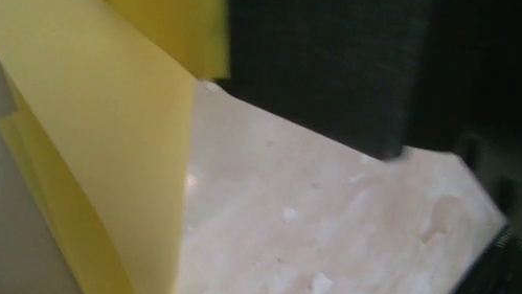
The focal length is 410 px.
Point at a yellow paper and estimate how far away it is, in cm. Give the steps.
Pixel: (109, 98)
Edge pixels: (34, 166), (189, 110)
Apparent size = sqrt((189 - 34)**2 + (166 - 110)**2) = 165 px
Physical size ~ 3.8 cm
Distance = focal length * physical size / apparent size = 410 * 3.8 / 165 = 9.4 cm
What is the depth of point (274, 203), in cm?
14.0
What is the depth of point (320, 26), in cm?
6.2
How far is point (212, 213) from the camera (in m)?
0.122
